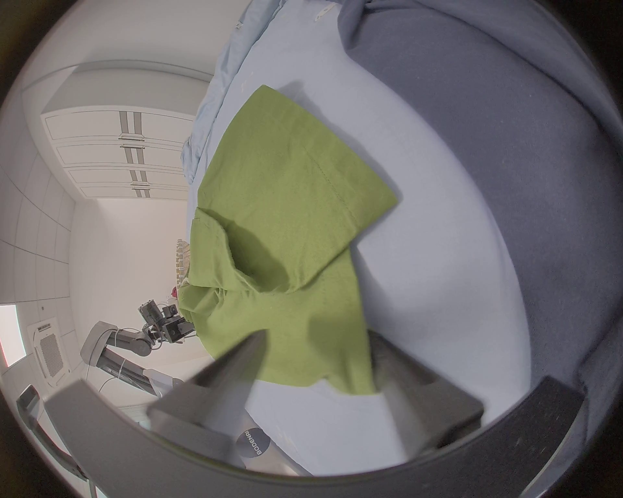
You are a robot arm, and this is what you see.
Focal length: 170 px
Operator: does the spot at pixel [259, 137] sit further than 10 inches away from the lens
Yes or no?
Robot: No
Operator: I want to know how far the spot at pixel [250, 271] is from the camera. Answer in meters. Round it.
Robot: Approx. 0.17 meters
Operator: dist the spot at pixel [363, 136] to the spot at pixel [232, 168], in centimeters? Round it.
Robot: Approx. 16 centimeters
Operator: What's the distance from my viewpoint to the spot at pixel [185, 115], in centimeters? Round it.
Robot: Approx. 82 centimeters
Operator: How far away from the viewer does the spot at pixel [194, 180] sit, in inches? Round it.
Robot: Approx. 32 inches
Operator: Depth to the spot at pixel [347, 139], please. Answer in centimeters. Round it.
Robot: Approx. 9 centimeters
